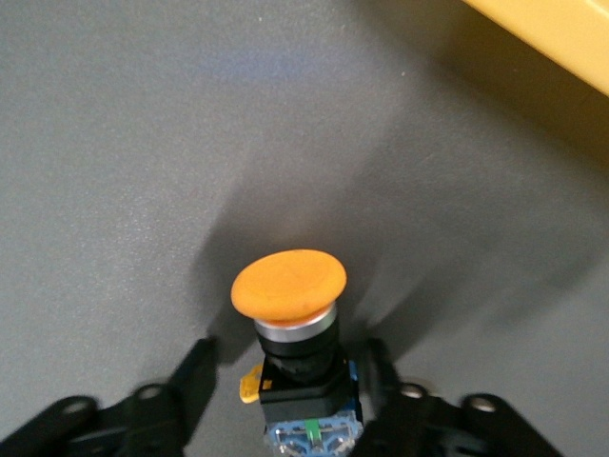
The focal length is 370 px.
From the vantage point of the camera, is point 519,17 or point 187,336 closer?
point 519,17

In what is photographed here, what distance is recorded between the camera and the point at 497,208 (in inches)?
5.22

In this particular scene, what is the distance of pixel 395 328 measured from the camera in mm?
148

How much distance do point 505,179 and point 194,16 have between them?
0.12m

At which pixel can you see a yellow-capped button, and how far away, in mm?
[289,287], 118 mm

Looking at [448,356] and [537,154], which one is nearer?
[537,154]

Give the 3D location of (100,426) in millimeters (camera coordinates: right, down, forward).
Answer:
(-59, 56, 104)

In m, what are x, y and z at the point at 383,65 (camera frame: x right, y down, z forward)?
(0.025, -0.053, 0.118)

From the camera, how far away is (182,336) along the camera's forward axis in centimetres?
14.9

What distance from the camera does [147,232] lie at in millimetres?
135

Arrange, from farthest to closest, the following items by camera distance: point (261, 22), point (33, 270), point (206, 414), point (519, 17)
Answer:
point (206, 414) → point (33, 270) → point (261, 22) → point (519, 17)

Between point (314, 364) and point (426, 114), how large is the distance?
0.09 meters

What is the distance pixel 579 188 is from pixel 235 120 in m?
0.12

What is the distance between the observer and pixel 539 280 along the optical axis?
0.14m

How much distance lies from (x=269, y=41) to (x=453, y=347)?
134 millimetres

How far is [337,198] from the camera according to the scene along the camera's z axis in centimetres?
13.1

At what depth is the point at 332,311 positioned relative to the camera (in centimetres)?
12.3

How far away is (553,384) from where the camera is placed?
0.16 metres
